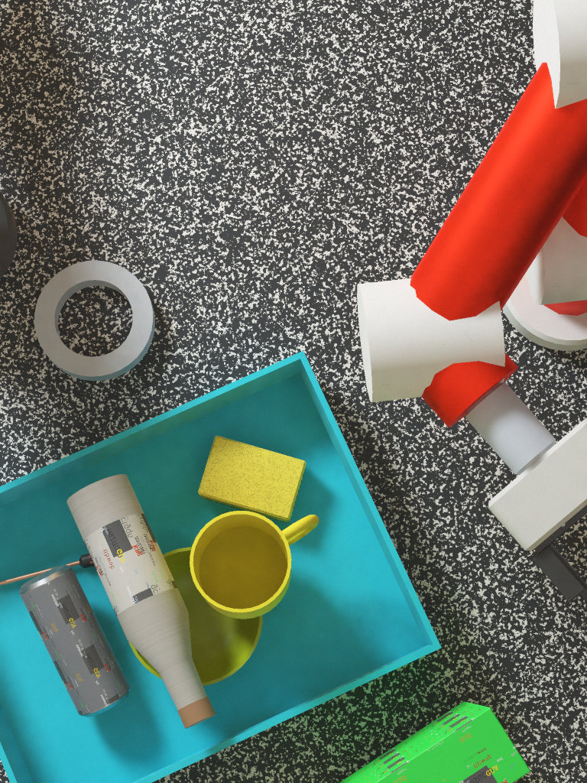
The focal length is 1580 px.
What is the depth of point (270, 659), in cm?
149.5
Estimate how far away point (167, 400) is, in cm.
154.0
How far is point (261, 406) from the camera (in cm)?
153.6
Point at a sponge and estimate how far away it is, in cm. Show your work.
Position in the image: (252, 479)
Edge pixels: (206, 465), (298, 492)
Size in the image = sqrt((298 - 206)^2 + (492 - 465)^2) = 96 px
Physical size: about 9.0 cm
Distance from the camera = focal length * physical size / size in the image = 1580 * 9.0 / 96 = 148.1 cm
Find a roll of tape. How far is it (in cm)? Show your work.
Position in the image: (79, 281)
Edge pixels: (34, 320), (154, 320)
Size in the image = 154 - 34 = 120 px
Physical size: about 11.6 cm
Distance from the camera = focal length * physical size / size in the image = 1580 * 11.6 / 120 = 152.7 cm
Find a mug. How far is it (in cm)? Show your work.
Position in the image: (244, 562)
Edge pixels: (218, 612), (263, 516)
Size in the image = sqrt((263 - 218)^2 + (612 - 516)^2) = 106 px
Physical size: about 9.2 cm
Distance from the camera = focal length * physical size / size in the image = 1580 * 9.2 / 106 = 137.1 cm
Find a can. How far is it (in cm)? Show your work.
Position in the image: (75, 641)
Edge pixels: (42, 573), (108, 709)
Size in the image = sqrt((108 - 42)^2 + (709 - 573)^2) = 151 px
Physical size: about 13.8 cm
Distance from the camera = focal length * physical size / size in the image = 1580 * 13.8 / 151 = 144.4 cm
